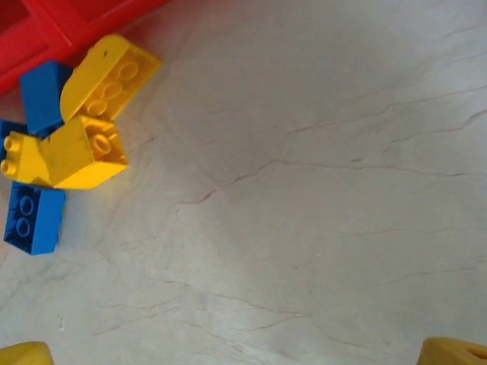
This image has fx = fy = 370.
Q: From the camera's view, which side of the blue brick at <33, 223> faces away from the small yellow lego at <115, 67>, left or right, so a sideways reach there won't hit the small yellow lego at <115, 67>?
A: left
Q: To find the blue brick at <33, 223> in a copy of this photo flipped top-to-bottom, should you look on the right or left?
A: left
